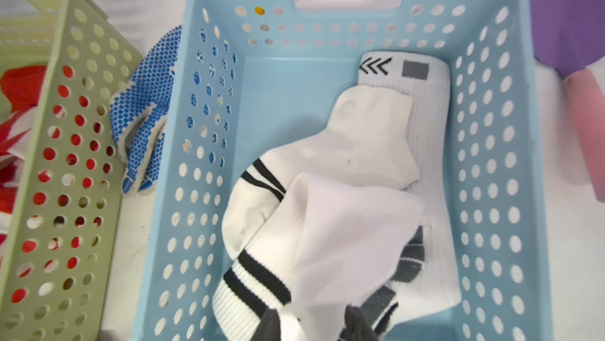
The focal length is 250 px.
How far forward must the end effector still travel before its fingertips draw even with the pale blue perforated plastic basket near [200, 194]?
Along the gripper's pointing direction, the pale blue perforated plastic basket near [200, 194] lies ahead of the fingertips by 0.093 meters.

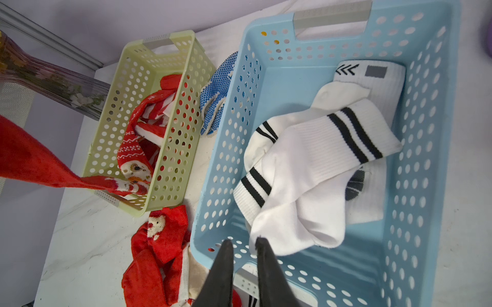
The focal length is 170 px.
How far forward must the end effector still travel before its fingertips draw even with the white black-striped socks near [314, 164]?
Along the gripper's pointing direction, the white black-striped socks near [314, 164] lies ahead of the fingertips by 0.106 meters.

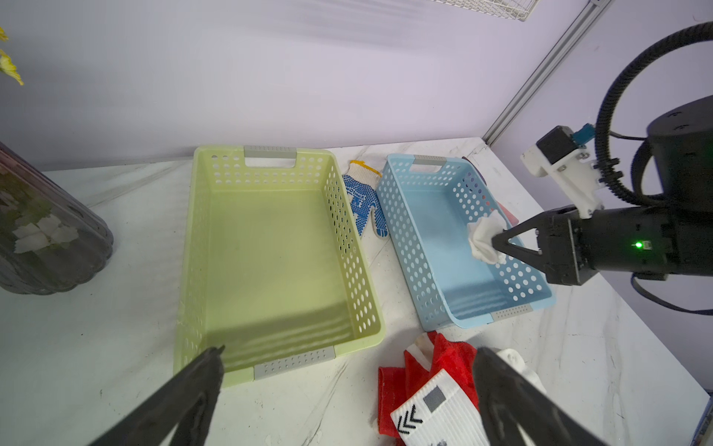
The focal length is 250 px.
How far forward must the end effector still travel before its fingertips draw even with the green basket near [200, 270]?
Along the gripper's pointing direction, the green basket near [200, 270] lies ahead of the fingertips by 0.188 meters.

